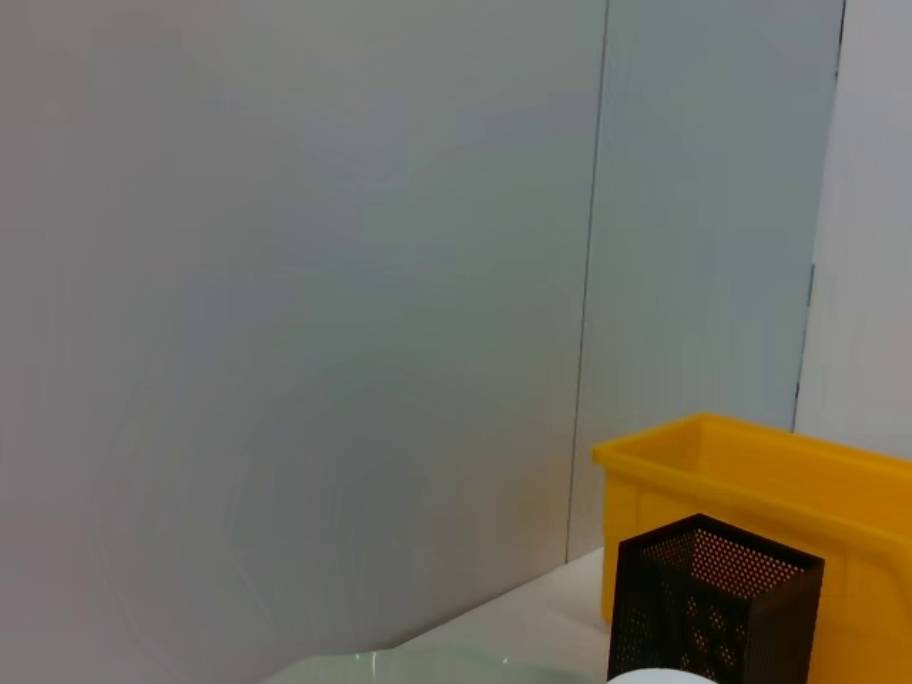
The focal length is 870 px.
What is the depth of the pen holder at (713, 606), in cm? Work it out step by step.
Physical size: about 9.6 cm
Edges: (615, 593), (816, 609)
Size in pixels = sqrt((816 - 615)^2 + (609 - 593)^2) = 202 px
Depth = focal length * physical size / size in pixels = 870 * 9.6 / 202 = 41.3 cm
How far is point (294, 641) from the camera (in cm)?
48.5
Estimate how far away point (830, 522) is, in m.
0.447
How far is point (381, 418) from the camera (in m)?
0.502
